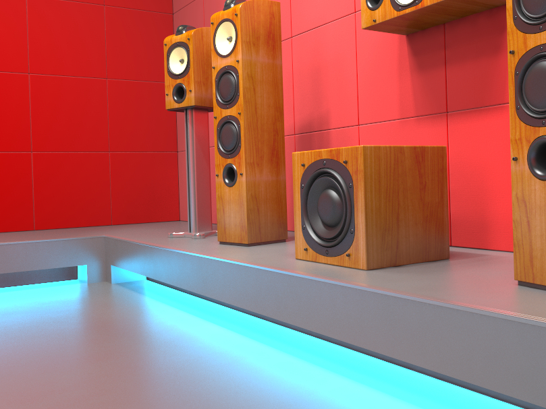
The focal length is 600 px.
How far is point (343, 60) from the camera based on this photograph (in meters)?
2.71

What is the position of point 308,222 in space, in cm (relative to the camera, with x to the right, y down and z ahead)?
(12, 6, 195)

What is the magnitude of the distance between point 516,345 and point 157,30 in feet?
12.1

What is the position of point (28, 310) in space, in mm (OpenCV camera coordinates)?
(-1038, 450, 2554)

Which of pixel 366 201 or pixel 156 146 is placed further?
pixel 156 146

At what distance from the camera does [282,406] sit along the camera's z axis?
138 cm

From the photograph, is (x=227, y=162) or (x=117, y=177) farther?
(x=117, y=177)

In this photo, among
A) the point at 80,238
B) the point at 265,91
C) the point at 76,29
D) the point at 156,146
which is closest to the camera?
the point at 265,91

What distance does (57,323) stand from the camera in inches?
90.3

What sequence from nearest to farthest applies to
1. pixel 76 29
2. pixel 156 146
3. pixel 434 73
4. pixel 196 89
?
pixel 434 73
pixel 196 89
pixel 76 29
pixel 156 146

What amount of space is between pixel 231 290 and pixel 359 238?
53cm

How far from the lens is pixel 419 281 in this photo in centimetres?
151

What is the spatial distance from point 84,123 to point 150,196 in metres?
0.67

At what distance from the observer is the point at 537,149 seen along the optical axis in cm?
135

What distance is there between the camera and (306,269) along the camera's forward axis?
1.77m

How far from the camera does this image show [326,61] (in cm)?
281

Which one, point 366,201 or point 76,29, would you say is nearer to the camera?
point 366,201

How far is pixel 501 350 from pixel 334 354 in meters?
0.70

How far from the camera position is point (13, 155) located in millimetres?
3737

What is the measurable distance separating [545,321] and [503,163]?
42.2 inches

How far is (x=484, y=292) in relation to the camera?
1.35m

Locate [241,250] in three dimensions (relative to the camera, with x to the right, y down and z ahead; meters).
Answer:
(-0.12, 0.18, 2.31)

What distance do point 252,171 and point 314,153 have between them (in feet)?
2.00
